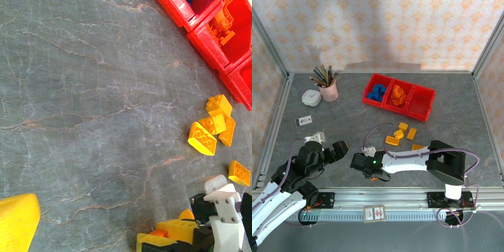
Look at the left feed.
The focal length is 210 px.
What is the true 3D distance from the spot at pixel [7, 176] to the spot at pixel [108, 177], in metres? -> Looks like 0.105 metres.
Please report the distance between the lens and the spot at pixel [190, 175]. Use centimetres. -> Maybe 34.0 centimetres.
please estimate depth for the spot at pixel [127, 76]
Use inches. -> Somewhere near 11.7 inches.
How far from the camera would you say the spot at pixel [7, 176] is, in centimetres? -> Maybe 19.2 centimetres.
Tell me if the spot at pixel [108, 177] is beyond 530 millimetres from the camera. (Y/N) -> N.
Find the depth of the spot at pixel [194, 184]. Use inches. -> About 7.6 inches from the camera.
